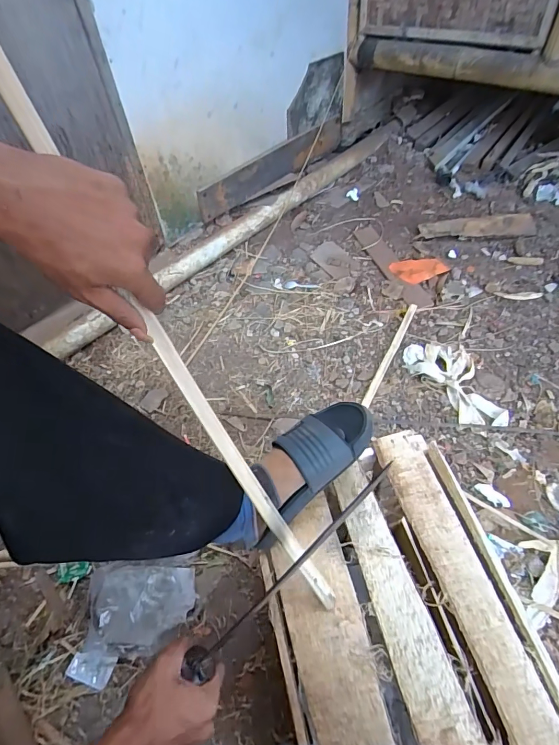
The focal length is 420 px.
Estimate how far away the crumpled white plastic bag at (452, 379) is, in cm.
125.4
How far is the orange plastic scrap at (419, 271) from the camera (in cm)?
159.9
